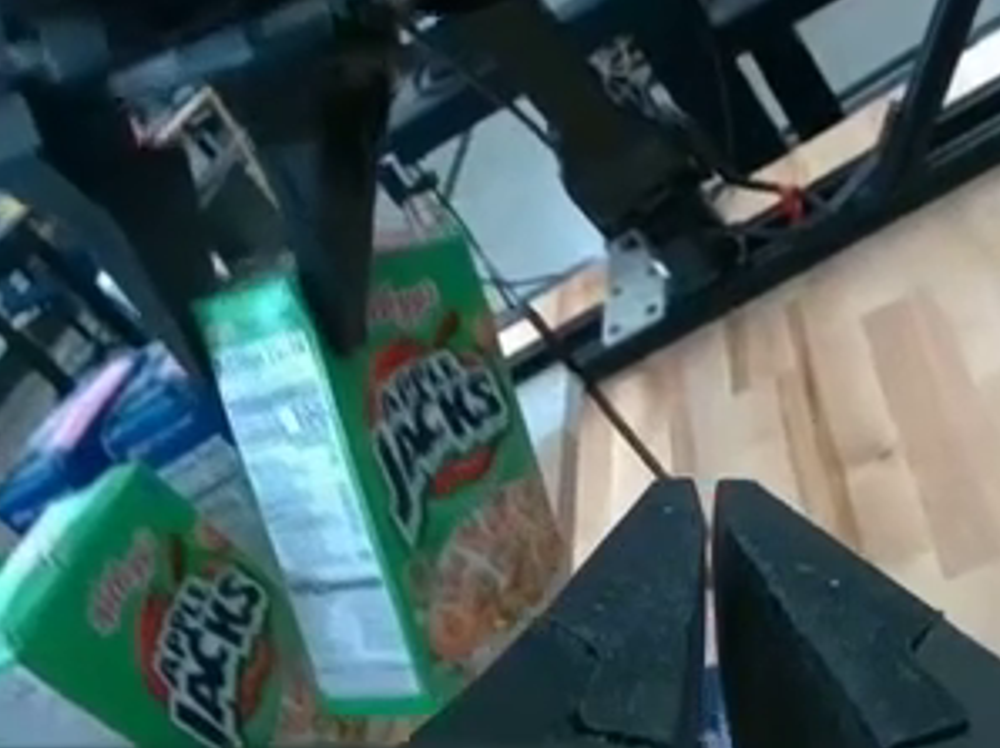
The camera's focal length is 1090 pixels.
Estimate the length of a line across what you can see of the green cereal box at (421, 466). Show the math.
Real span ≈ 7.8 cm
Edge pixels: (263, 517), (525, 434)
Apparent span = √((525 - 263)² + (517 - 434)²) = 275 px
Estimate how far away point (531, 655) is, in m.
0.069
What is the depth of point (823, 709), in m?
0.068
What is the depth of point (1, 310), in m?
4.236
